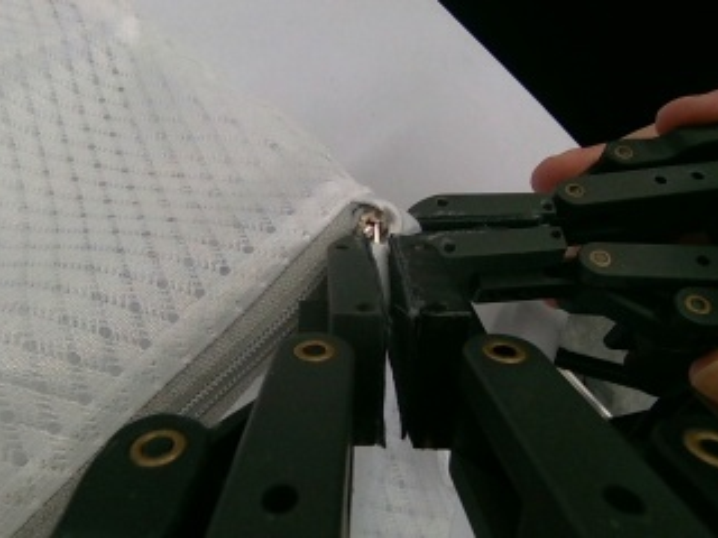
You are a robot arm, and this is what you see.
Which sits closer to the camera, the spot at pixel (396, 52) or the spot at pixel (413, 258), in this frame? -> the spot at pixel (413, 258)
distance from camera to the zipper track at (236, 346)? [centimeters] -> 10.2cm
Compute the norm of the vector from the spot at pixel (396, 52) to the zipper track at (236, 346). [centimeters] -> 21.3cm
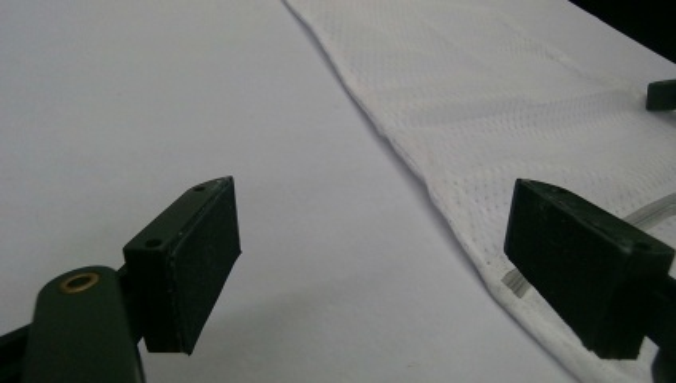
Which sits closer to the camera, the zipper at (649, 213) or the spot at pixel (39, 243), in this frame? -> the spot at pixel (39, 243)
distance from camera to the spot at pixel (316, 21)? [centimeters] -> 32.5cm
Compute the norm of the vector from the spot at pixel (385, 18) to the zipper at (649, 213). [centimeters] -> 29.0cm
